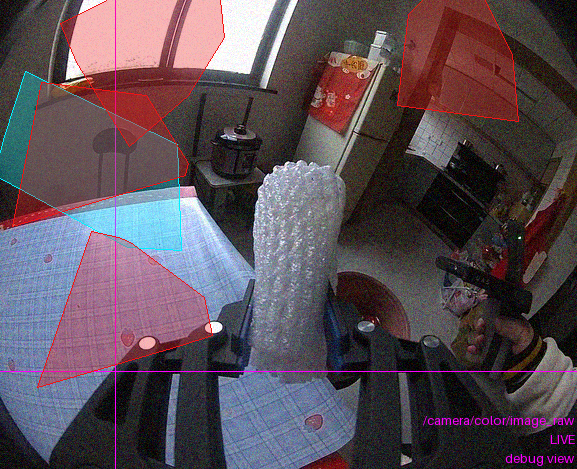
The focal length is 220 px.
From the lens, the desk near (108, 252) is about 32.4 cm away.
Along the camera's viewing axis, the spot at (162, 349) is 6.1 cm out.
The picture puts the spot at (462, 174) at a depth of 230.9 cm.
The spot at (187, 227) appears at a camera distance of 44.3 cm.
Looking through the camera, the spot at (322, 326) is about 9.0 cm away.
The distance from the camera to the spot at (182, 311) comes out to 30.7 cm.
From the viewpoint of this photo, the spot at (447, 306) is 155.4 cm away.
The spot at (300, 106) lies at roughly 155.0 cm from the camera.
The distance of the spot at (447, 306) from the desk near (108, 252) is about 226.5 cm.
